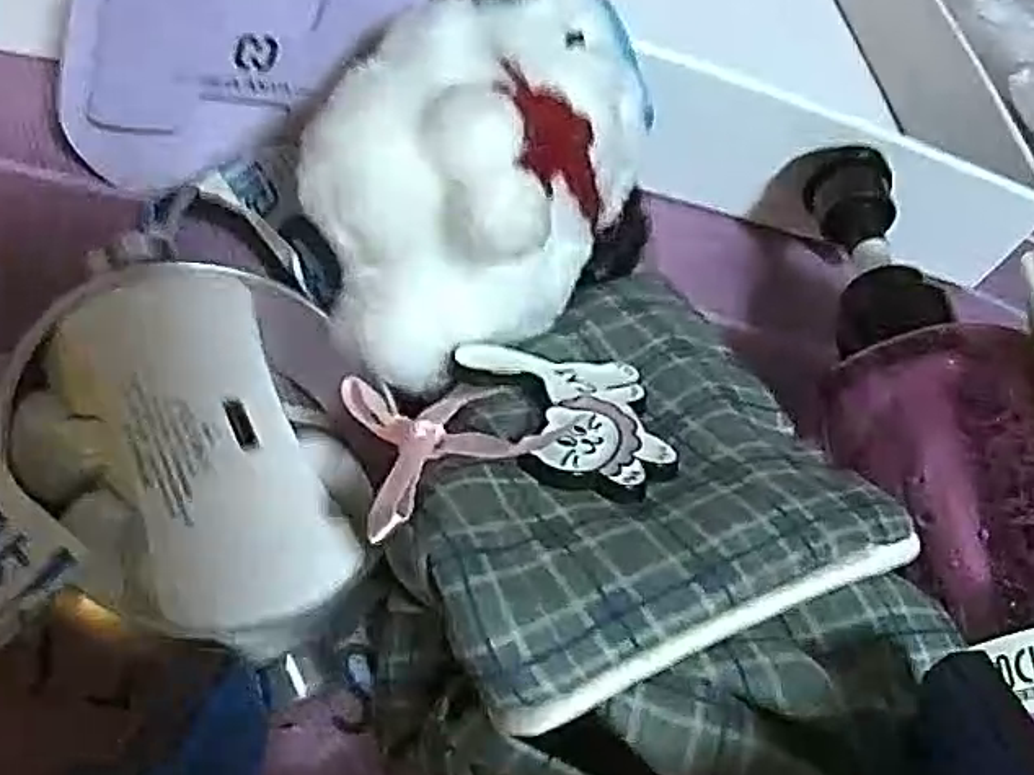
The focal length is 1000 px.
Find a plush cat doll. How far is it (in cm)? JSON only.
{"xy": [468, 165], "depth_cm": 12.6}
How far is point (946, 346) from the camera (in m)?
0.172
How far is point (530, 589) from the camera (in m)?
0.109
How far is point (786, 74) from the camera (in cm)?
29.9
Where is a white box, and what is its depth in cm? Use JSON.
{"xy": [786, 25], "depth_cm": 32.0}
